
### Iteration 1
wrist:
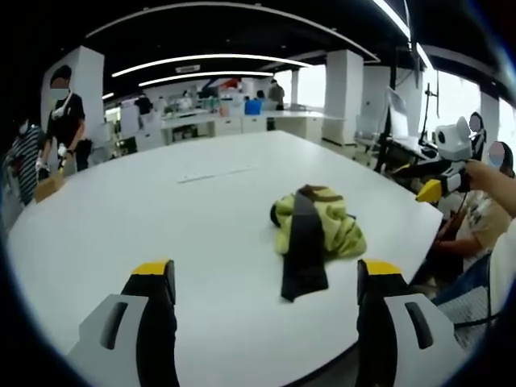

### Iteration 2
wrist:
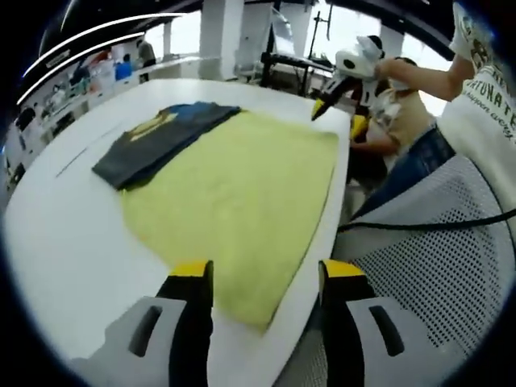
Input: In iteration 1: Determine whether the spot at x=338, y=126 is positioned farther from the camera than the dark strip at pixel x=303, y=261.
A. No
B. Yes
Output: B
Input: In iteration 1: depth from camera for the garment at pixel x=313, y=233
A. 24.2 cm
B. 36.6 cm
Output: A
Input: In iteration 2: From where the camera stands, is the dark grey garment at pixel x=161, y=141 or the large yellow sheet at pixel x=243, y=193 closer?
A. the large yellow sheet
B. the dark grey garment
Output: A
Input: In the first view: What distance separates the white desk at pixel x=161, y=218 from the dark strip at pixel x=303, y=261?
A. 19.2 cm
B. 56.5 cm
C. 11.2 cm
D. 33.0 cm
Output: D
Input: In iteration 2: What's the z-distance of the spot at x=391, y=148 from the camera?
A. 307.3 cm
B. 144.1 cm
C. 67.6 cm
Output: C
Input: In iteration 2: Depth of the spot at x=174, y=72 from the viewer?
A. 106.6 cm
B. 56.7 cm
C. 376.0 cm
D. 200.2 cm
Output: D
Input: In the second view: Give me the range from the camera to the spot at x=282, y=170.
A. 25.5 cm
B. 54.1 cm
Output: A
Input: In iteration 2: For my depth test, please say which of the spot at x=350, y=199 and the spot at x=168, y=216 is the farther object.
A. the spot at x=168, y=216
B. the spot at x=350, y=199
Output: B
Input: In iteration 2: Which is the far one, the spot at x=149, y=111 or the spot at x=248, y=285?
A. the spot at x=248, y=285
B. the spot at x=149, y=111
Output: B
